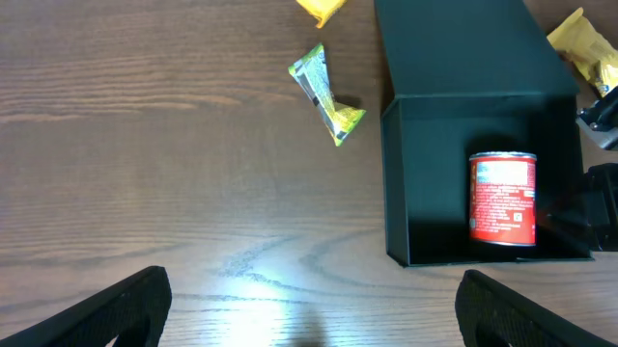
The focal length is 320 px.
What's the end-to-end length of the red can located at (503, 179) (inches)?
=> It's 3.9in long.
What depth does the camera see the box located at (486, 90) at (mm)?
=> Roughly 334mm from the viewpoint.
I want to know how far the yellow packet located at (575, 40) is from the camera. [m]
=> I'd say 0.395m.
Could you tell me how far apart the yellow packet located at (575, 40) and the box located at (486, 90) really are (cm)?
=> That's roughly 18.1cm.
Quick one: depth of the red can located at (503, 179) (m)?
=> Roughly 0.343m from the viewpoint.
